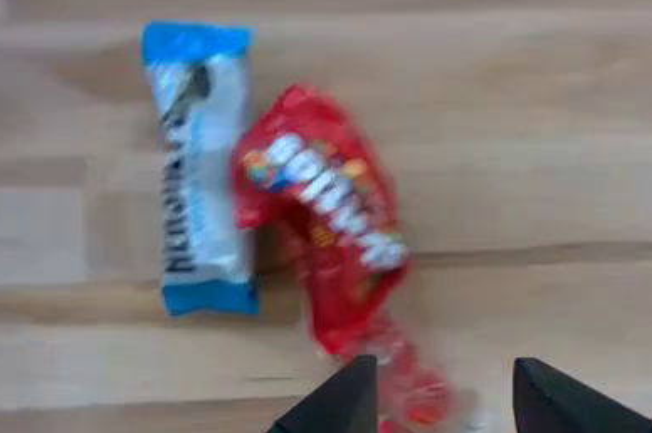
(1) To narrow the gap between the blue-and-white bar and the red packet @ (326, 213) by nudging only the red packet @ (326, 213), which side of the red packet @ (326, 213) do you touch, left or right, in the camera's view?
Solution: right
(2) To set a block down between the red packet @ (326, 213) and the blue-and-white bar in the image, which side of the red packet @ (326, 213) should it go on, left or right?
Solution: left
